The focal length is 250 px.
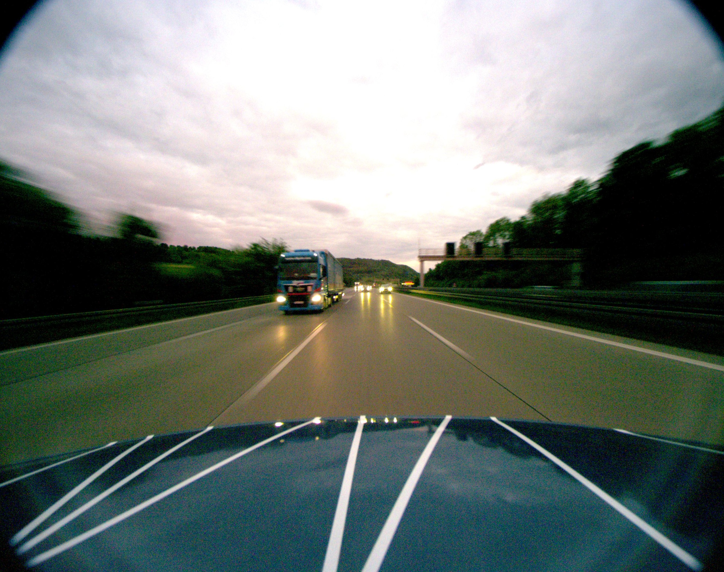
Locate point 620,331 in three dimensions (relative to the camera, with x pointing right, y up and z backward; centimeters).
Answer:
(754, -126, -746)

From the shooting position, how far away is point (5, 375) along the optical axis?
5198 millimetres

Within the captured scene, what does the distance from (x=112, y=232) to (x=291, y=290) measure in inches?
431

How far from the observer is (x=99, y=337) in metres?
9.25

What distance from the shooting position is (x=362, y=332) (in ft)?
29.1

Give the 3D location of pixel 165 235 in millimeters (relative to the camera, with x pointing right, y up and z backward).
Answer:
(-13534, 3634, -17410)

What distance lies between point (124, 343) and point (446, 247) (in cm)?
3635

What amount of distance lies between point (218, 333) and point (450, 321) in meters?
9.26

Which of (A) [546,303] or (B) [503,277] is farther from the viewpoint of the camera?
(B) [503,277]

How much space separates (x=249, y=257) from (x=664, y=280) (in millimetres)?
48852

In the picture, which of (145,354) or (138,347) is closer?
(145,354)

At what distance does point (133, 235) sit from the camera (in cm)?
1565

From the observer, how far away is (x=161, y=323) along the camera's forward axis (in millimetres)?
12440

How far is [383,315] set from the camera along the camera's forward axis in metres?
13.7

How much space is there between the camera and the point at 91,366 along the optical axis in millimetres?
5718

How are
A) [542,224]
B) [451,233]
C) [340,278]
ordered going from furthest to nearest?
1. [542,224]
2. [451,233]
3. [340,278]

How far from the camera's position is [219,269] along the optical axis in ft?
90.0

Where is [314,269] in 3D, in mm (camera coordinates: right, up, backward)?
(-3128, 1241, -16235)

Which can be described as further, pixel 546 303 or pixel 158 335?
pixel 546 303

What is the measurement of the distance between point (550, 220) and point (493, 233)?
18.2 metres

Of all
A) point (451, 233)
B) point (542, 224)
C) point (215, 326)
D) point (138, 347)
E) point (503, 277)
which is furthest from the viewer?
point (503, 277)

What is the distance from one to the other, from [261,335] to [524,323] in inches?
392

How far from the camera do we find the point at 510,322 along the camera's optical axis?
1031 centimetres
